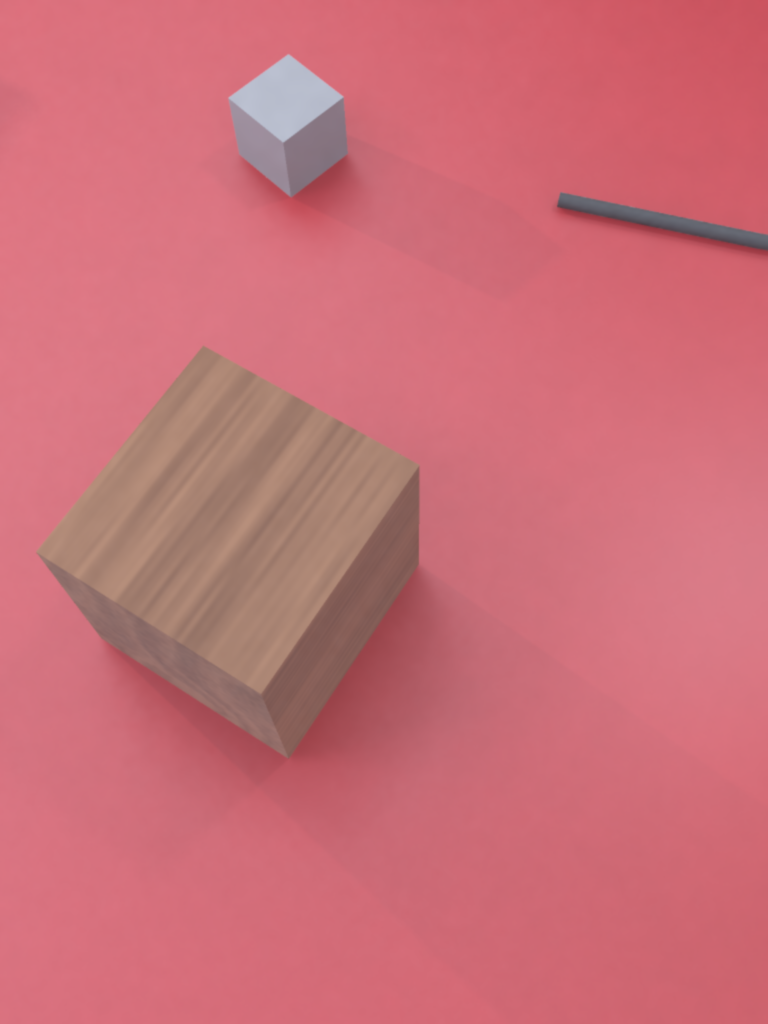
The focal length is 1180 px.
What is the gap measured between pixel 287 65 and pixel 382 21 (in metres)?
0.056

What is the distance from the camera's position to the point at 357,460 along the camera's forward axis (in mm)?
255

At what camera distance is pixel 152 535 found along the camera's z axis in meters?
0.248

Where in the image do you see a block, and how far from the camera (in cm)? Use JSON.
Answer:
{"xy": [242, 547], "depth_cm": 24.7}

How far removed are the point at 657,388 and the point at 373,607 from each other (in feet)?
0.345

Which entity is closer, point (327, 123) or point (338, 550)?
point (338, 550)

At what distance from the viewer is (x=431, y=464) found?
0.317 meters

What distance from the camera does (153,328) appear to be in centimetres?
33.8

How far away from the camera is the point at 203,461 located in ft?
0.838

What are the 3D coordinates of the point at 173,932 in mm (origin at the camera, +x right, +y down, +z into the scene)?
(-48, 96, 269)

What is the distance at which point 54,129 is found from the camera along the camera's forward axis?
0.369 metres

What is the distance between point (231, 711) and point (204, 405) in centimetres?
7.1

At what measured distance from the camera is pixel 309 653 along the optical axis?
0.825 feet

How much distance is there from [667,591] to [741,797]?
5.3 centimetres

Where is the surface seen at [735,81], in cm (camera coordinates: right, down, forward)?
(11.0, -13.5, 37.1)

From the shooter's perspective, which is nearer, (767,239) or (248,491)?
(248,491)

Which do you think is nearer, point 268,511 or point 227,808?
point 268,511

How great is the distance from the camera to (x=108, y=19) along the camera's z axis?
388 millimetres
